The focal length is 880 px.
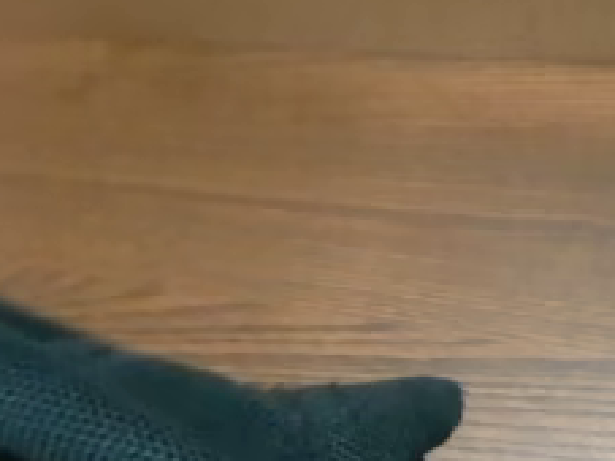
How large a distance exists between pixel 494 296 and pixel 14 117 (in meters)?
0.483

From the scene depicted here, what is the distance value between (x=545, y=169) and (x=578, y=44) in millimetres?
112

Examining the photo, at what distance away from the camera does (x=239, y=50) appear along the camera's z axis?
80.2 cm

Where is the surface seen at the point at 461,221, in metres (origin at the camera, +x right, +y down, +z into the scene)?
(0.114, -0.008, 0.638)

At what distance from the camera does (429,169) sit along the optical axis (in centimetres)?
67.1

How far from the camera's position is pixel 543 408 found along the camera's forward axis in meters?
0.546

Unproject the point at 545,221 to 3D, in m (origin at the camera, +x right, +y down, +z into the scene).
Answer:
(0.171, -0.007, 0.620)

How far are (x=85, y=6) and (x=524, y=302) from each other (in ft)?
1.612

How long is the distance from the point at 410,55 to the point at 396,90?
0.132ft

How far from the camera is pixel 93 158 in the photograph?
0.769 metres

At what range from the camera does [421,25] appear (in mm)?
707

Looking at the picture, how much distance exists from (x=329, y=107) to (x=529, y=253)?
0.221 meters

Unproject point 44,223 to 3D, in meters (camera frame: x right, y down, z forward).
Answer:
(-0.215, -0.007, 0.740)

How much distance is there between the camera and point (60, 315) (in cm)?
68.2

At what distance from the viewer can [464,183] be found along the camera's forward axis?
0.656m

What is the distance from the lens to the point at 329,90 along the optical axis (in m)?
0.744

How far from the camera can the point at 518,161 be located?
2.148 ft

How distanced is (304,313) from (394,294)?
6.5 centimetres
